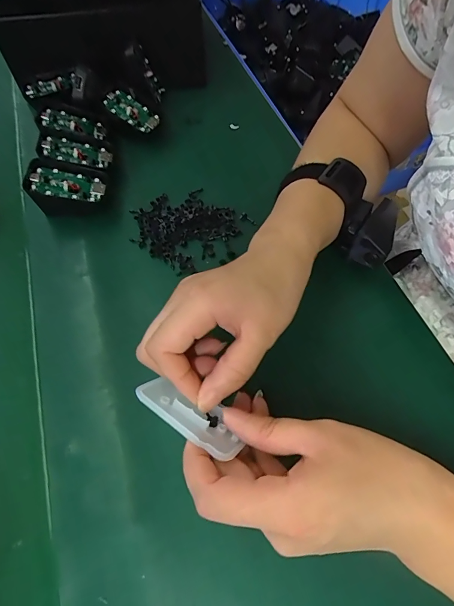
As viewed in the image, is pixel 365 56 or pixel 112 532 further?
pixel 365 56

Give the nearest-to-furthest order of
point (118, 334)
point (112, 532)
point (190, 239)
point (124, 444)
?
1. point (112, 532)
2. point (124, 444)
3. point (118, 334)
4. point (190, 239)

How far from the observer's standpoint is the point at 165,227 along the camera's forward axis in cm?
33.5

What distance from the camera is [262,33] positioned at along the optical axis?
2.376ft

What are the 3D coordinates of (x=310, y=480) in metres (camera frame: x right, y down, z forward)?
(0.038, 0.080, 0.162)

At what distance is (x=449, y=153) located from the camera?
19.9 centimetres

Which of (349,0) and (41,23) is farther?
(349,0)

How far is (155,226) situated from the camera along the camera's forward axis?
1.111 ft

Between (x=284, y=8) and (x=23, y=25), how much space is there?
22.52 inches

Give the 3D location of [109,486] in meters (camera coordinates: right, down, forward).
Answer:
(-0.077, 0.121, 0.236)

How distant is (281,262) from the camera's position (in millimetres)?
226

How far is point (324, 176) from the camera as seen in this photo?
273 millimetres

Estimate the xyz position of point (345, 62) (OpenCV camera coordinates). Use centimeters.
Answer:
(21.6, -43.6, 65.1)

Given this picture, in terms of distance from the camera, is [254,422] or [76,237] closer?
[254,422]

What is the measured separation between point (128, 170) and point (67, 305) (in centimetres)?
15.8

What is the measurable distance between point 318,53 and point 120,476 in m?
0.800

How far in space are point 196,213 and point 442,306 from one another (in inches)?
9.11

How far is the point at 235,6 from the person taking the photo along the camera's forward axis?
0.720 m

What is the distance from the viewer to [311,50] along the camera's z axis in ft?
2.307

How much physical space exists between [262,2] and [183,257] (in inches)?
27.33

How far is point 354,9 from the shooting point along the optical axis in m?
0.703

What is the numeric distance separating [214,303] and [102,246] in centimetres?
17.4

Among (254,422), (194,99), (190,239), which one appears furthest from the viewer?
(194,99)
